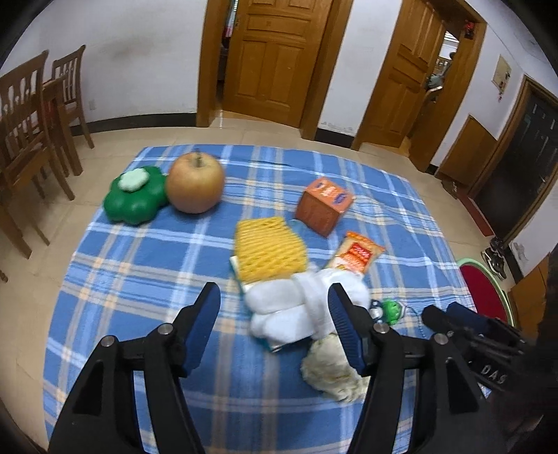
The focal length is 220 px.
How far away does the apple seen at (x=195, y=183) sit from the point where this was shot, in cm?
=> 20.1
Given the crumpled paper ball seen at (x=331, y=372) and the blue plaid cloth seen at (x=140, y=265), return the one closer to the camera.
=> crumpled paper ball
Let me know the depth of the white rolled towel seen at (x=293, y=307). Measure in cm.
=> 13.8
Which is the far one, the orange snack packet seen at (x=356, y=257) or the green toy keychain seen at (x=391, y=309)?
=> orange snack packet
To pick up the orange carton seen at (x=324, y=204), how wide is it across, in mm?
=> 49
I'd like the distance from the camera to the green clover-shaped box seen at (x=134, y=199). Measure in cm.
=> 20.1
